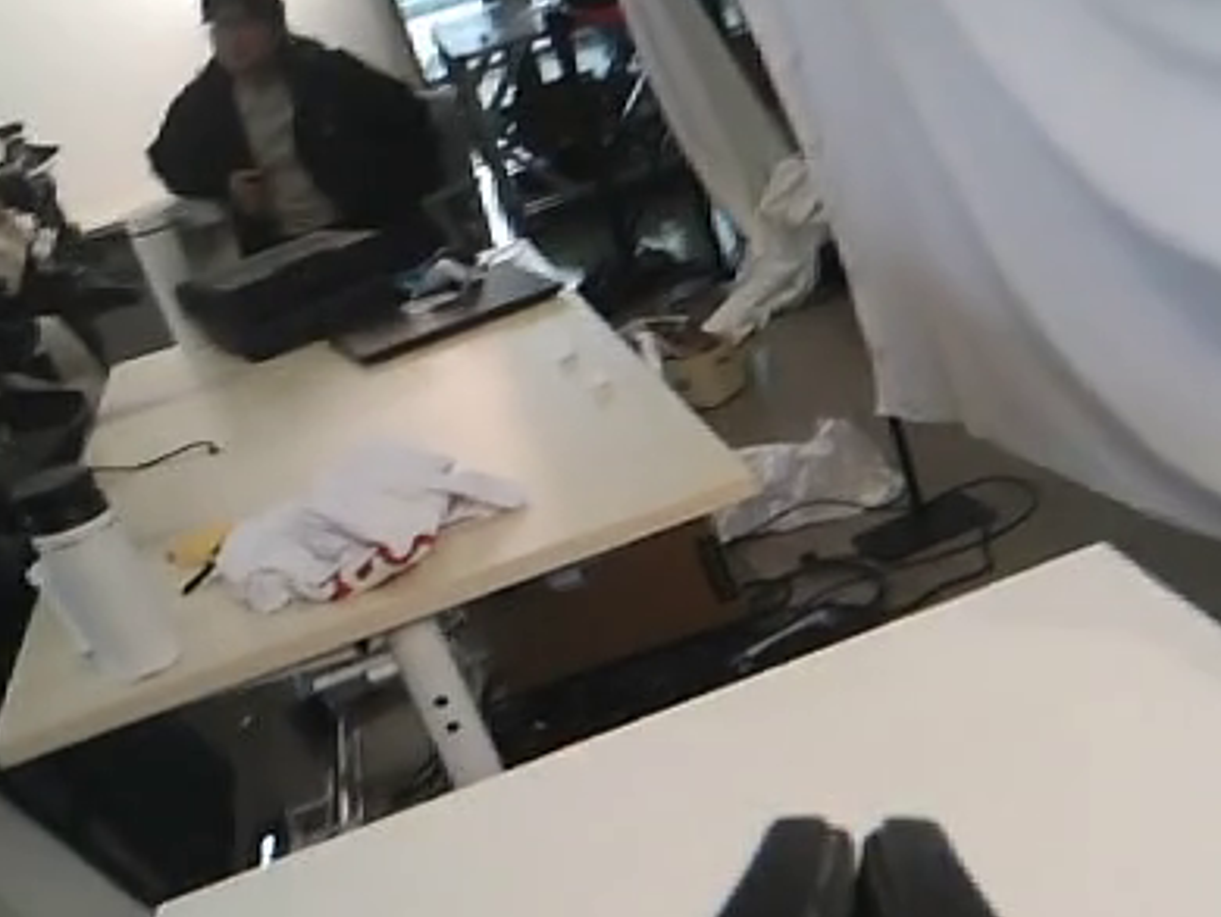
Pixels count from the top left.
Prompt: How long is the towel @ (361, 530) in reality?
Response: 0.26 meters

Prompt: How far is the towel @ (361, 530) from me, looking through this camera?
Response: 1.44 meters

